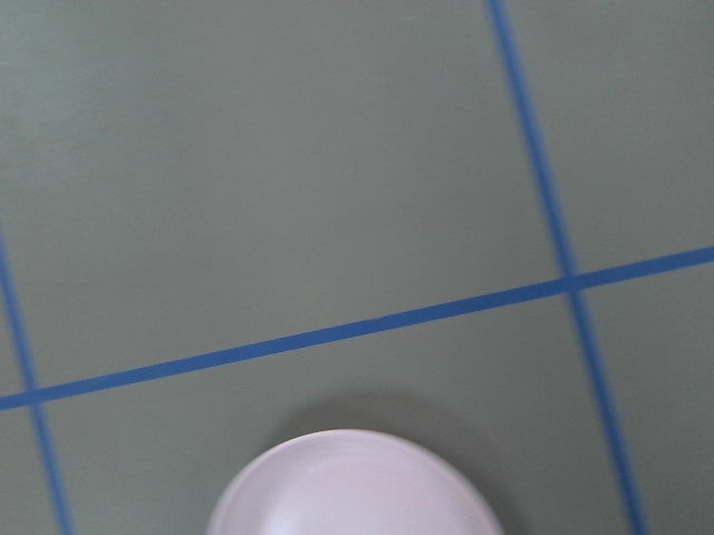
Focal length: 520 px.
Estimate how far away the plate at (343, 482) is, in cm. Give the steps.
Physical size ~ 16.5 cm
Opposite edges: (232, 482), (468, 482)
Apparent size = 468 - 232 = 236 px
Distance = focal length * physical size / apparent size = 520 * 16.5 / 236 = 36.4 cm
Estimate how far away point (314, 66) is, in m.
0.380
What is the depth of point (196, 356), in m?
0.395
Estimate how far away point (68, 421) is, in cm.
41.1
